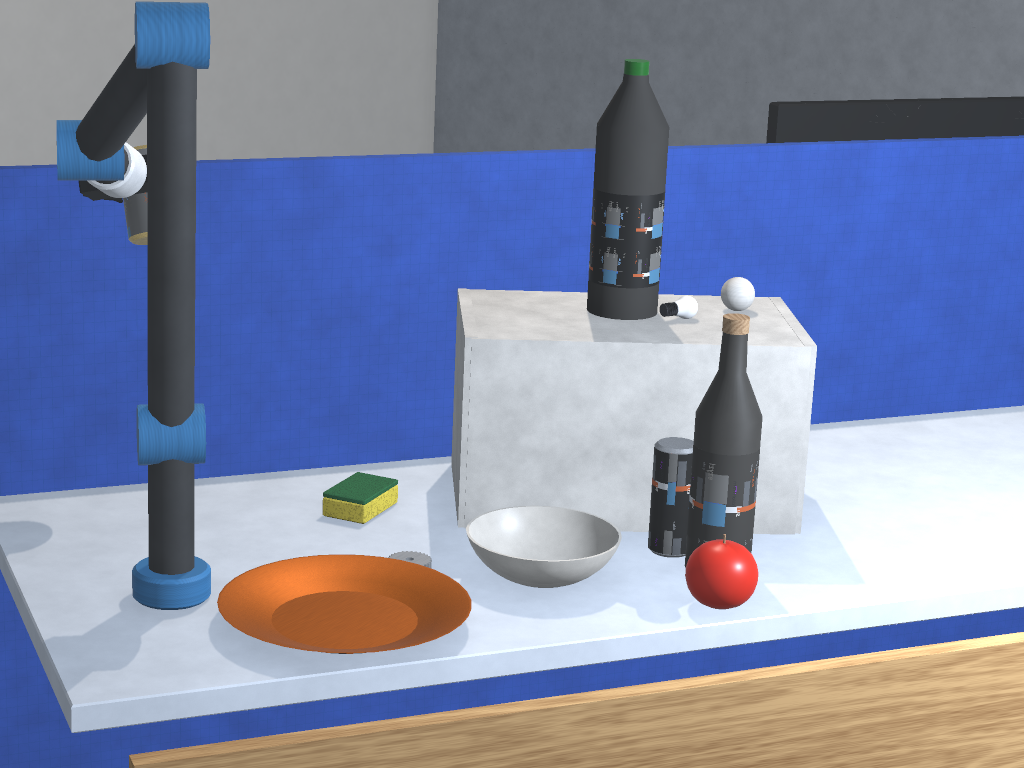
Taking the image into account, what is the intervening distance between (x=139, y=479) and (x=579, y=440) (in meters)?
0.62

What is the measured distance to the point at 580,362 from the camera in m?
2.43

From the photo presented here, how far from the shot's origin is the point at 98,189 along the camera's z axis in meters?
2.34

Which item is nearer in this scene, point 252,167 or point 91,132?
point 91,132

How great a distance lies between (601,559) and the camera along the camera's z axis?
2279mm

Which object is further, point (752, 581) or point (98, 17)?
point (98, 17)

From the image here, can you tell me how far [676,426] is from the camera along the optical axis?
245.7cm

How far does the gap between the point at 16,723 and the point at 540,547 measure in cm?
80.3

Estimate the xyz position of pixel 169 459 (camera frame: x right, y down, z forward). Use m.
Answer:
(-0.361, 0.080, 2.169)

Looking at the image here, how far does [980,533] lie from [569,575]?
58.1cm

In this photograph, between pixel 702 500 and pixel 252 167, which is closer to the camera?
pixel 702 500

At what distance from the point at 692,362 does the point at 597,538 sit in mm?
241

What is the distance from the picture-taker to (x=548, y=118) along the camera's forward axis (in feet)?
20.48

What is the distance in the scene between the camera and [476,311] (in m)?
2.53

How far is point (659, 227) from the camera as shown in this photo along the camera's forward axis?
8.242 feet

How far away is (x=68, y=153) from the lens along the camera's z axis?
2.17 metres

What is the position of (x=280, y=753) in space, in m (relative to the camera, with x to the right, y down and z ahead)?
(-0.190, 0.304, 1.694)
